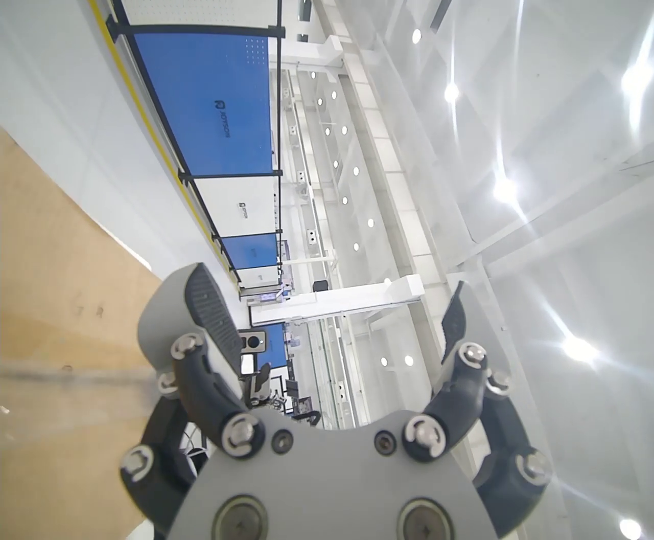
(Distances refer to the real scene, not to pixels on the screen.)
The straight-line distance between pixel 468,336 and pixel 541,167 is 4.91 meters.
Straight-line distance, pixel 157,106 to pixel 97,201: 1.15 meters.
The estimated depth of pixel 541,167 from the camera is 3.53 meters.
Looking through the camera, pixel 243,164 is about 2.63 meters away.
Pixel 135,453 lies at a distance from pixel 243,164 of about 2.98 meters.
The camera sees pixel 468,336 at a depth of 0.09 meters.
